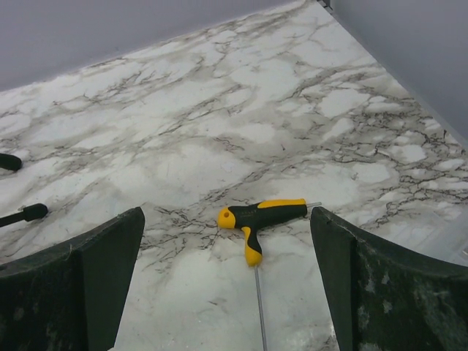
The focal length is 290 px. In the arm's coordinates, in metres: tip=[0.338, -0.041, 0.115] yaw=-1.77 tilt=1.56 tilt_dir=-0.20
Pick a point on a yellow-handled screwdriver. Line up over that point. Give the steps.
Yellow-handled screwdriver: at (249, 219)
Where the gripper would land: (254, 282)
Offset right in the image ≈ 0.000 m
Offset up in the image ≈ 0.050 m
Image right, in the arm's axes = (cos(yaw), sin(yaw)) = (cos(-1.77), sin(-1.77)) = (-0.198, -0.980)
Image up, in the arm's axes = (-sin(yaw), cos(yaw)) = (0.980, -0.198)
Move = offset right * image right + offset up * image up = 0.000 * (-0.198, -0.980) + 0.050 * (0.980, -0.198) = (0.049, -0.010) m
Goal = tip + move = (0.338, -0.041) + (0.049, -0.010) = (0.387, -0.051) m
Distance to move = sqrt(0.049^2 + (-0.010)^2) = 0.050 m
Lined up before moving (within 0.02 m)? 0.050 >= 0.02, so no
